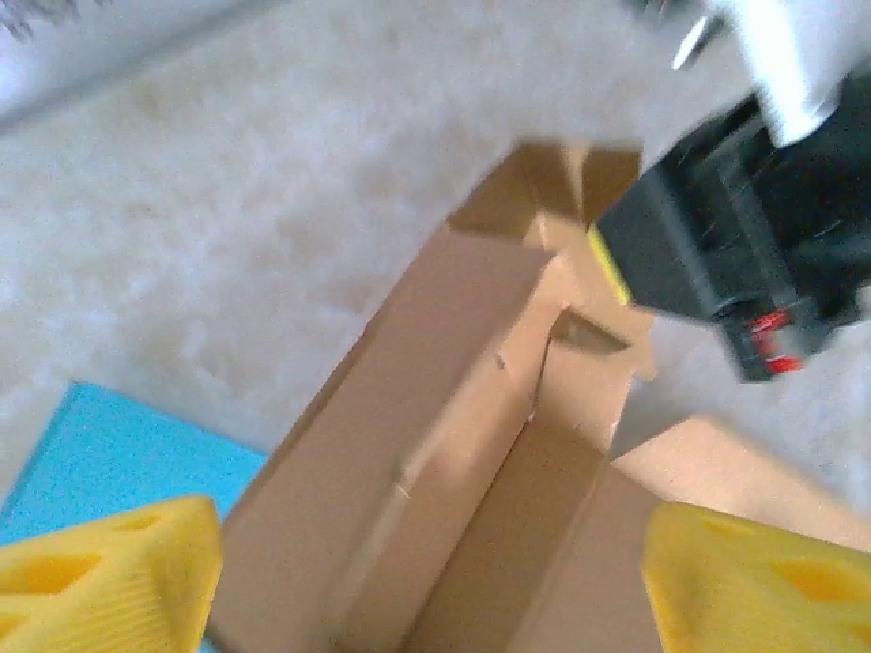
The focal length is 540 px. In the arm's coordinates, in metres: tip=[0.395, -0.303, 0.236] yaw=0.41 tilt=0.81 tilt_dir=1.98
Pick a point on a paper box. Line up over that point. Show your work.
Paper box: at (408, 449)
Where the gripper would land: (428, 526)
Offset right in the image ~ -0.006 m
Offset up in the image ~ 0.021 m
Image right, in the arm's axes = (cos(yaw), sin(yaw)) = (cos(0.41), sin(0.41)) = (0.917, 0.399)
Image up, in the arm's axes = (-sin(yaw), cos(yaw)) = (-0.399, 0.917)
Move = offset right * image right + offset up * image up = -0.006 * (0.917, 0.399) + 0.021 * (-0.399, 0.917) = (-0.014, 0.017) m
New position = tip + move = (0.395, -0.303) + (-0.014, 0.017) = (0.381, -0.286) m
Distance to move = sqrt((-0.014)**2 + 0.017**2) = 0.022 m
Already lined up (within 0.02 m)? 0.022 >= 0.02, so no
